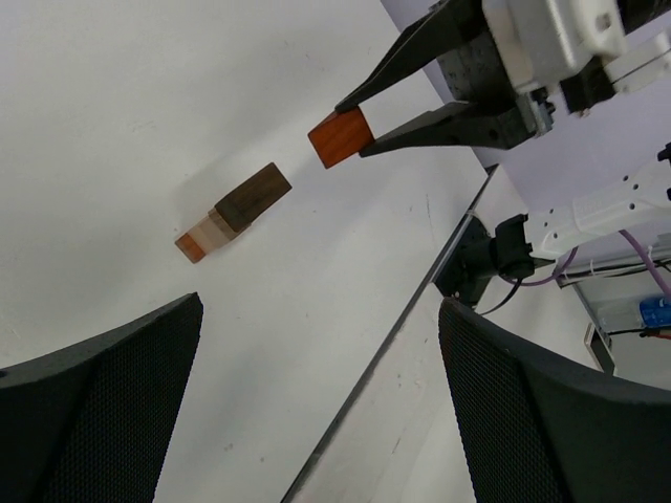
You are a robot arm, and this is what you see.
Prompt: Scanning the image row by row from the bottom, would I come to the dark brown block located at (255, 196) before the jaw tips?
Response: No.

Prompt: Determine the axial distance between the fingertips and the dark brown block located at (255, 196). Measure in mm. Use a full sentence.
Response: For the fingertips to be even with the dark brown block located at (255, 196), the arm must advance 177 mm.

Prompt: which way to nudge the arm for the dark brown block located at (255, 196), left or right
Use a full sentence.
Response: From the hand's current position, the dark brown block located at (255, 196) is to the left.

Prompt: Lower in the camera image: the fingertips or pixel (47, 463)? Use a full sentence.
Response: Pixel (47, 463) is lower in the camera image.

